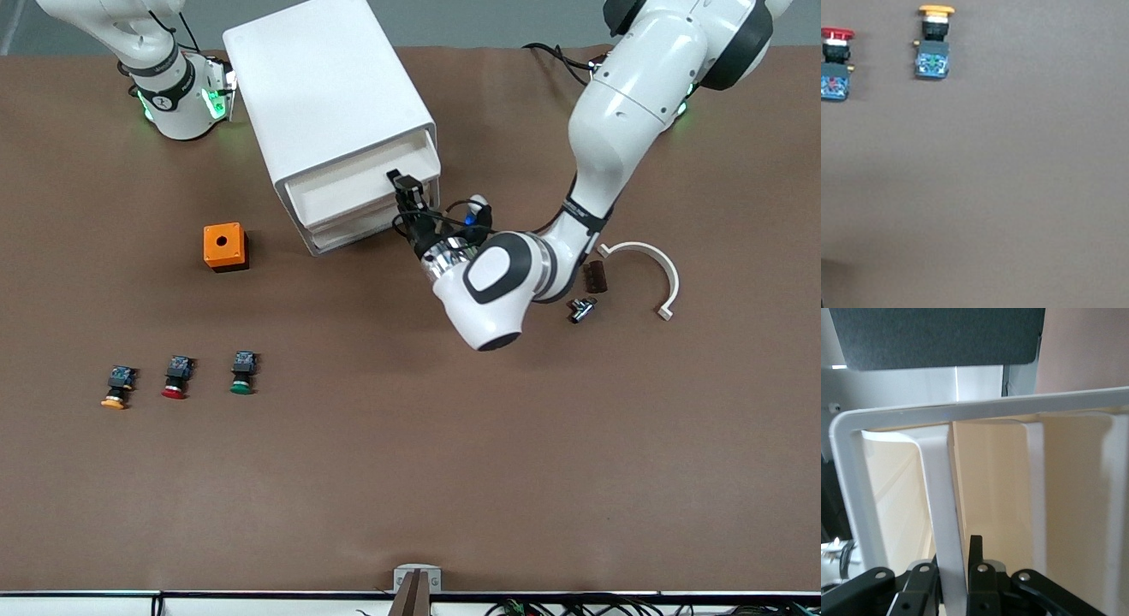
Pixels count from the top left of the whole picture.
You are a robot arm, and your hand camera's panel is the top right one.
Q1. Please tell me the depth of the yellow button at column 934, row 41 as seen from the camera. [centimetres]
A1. 59.2 centimetres.

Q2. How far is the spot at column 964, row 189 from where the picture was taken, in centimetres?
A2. Maybe 64.2 centimetres.

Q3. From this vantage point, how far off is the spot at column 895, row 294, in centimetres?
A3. Somewhere near 65.1 centimetres.

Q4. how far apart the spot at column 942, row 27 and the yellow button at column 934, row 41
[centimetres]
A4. Around 1.8 centimetres.

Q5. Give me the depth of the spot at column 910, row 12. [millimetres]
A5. About 610 millimetres from the camera.

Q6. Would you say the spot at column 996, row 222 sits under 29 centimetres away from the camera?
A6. no

